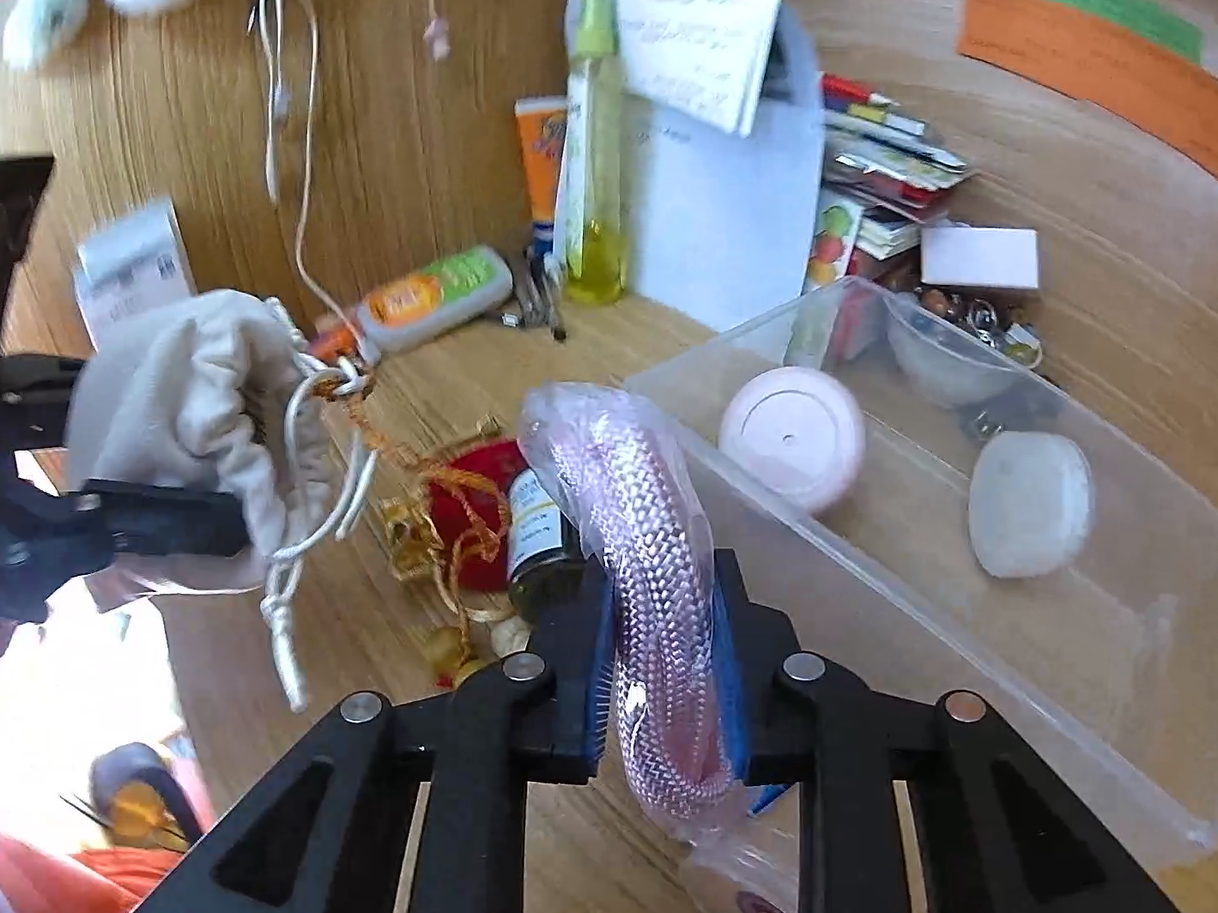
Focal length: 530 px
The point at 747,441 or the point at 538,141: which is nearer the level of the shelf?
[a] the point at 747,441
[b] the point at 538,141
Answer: a
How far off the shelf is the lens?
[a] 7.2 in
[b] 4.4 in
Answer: a
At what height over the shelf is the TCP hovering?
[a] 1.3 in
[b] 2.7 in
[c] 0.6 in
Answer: b
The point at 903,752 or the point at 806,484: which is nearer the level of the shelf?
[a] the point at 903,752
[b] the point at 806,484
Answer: b
